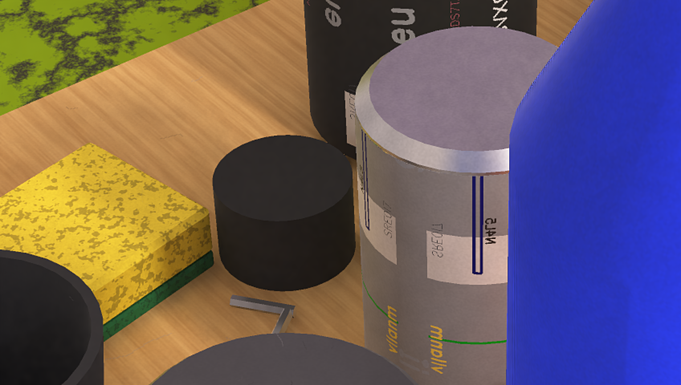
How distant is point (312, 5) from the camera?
705 mm

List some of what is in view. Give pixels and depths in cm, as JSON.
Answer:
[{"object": "cap", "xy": [284, 212], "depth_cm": 66.6}]

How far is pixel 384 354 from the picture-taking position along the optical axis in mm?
595

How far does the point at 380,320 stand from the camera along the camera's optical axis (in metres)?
0.588

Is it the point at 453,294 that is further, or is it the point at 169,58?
the point at 169,58

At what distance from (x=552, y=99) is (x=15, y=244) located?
354 mm

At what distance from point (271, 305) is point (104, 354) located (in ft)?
0.182

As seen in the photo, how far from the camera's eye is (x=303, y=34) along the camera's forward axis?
2.626 feet

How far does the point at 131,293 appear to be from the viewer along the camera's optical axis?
2.182 feet

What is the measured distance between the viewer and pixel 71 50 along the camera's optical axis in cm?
202.4

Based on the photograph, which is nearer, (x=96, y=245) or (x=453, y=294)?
(x=453, y=294)

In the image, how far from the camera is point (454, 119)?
1.797 feet

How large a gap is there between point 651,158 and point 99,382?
0.743ft

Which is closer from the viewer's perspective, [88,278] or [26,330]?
[26,330]

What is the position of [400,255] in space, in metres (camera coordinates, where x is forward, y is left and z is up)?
(0.564, -0.016, -0.017)

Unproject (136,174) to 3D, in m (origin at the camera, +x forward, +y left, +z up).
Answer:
(0.694, 0.068, 0.006)

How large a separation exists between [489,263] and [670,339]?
0.749ft

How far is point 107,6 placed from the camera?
2.083 metres
